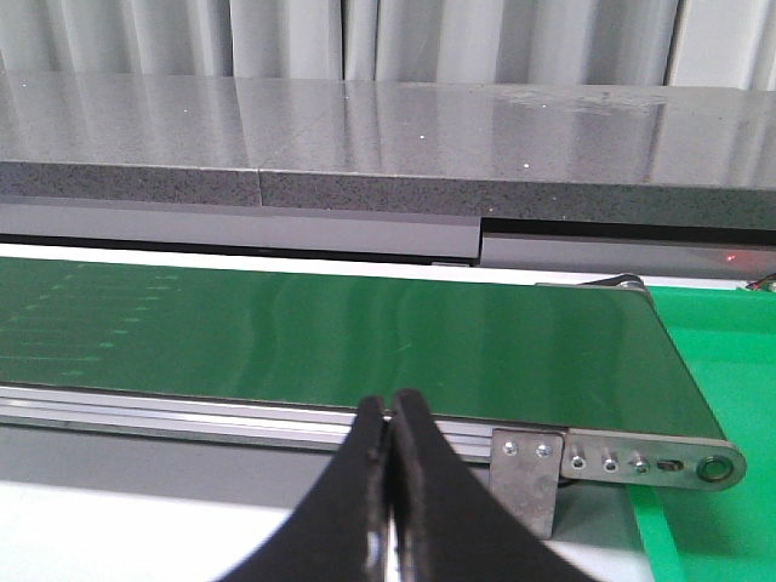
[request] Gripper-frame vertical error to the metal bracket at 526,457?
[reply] down: 11.6 centimetres
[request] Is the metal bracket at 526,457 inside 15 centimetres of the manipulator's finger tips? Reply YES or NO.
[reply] NO
